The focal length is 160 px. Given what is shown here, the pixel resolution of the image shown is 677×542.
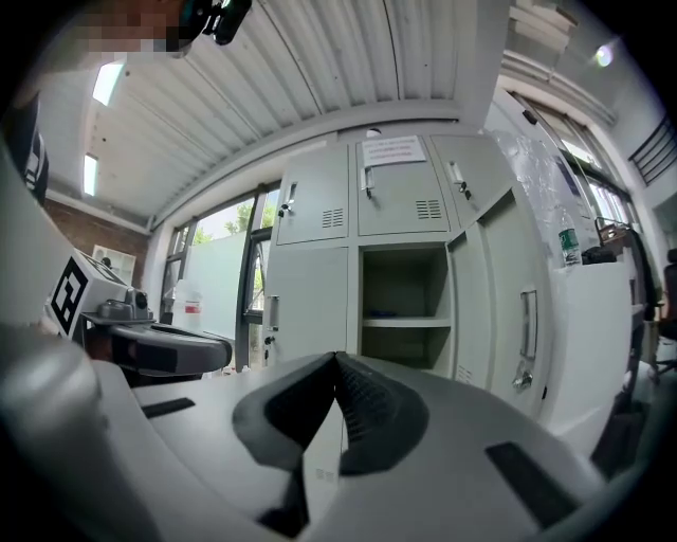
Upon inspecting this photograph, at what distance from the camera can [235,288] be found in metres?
1.51

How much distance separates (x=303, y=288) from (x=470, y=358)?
1.484 feet

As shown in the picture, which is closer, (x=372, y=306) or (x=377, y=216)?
(x=377, y=216)

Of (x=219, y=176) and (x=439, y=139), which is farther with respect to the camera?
(x=219, y=176)

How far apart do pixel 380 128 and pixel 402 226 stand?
4.296ft

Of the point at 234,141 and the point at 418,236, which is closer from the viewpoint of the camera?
the point at 418,236

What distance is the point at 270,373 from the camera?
69mm

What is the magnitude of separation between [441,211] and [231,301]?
1.87 metres

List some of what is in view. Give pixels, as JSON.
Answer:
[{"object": "door", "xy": [519, 318]}]

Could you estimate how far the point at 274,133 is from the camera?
1269 mm

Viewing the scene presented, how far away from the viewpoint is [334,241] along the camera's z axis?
1.538 ft

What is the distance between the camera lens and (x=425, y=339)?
0.64 m

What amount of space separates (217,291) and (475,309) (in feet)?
7.09

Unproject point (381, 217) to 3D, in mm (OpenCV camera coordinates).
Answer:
(125, -162, 442)

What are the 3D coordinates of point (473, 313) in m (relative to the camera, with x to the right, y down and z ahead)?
(0.283, 0.085, 0.271)

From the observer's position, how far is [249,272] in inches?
57.19

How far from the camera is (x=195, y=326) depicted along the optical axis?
102.3 centimetres

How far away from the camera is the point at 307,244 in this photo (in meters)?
0.49
